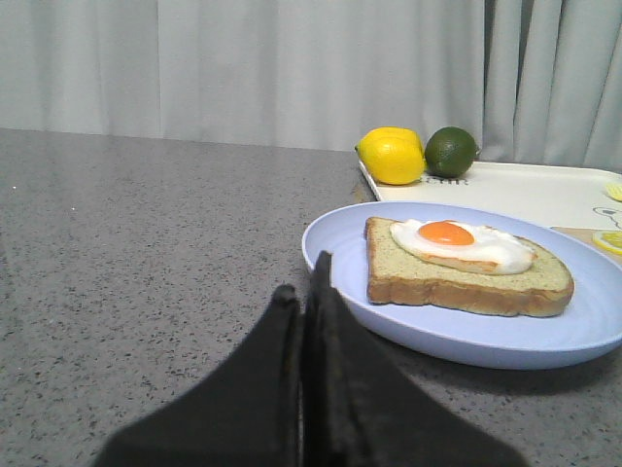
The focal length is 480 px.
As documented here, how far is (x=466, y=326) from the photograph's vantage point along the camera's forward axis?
297 millimetres

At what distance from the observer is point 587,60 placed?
750 mm

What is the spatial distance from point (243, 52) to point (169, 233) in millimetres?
401

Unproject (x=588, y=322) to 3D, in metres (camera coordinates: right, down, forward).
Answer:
(0.175, 0.070, 0.304)

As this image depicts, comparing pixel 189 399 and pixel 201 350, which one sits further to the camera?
pixel 201 350

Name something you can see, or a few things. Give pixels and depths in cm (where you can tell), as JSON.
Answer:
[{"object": "egg-topped slice", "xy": [466, 277], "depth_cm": 31.6}, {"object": "blue plate", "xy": [457, 336]}]

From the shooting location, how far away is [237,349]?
87 mm

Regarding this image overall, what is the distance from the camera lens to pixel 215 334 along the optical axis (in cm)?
28.3

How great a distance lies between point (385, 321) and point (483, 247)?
124 mm

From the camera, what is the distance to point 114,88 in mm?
741

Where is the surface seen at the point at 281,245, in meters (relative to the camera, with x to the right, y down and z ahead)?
(-0.026, 0.029, 0.412)

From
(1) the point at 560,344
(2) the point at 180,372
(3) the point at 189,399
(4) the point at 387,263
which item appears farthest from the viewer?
(4) the point at 387,263

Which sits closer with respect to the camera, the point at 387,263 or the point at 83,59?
the point at 387,263

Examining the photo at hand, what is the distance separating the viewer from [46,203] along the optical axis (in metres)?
0.47

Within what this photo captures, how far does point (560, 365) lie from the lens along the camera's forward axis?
24.6 centimetres

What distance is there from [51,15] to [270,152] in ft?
1.22

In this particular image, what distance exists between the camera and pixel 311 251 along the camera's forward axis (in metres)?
0.34

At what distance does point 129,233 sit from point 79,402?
209 millimetres
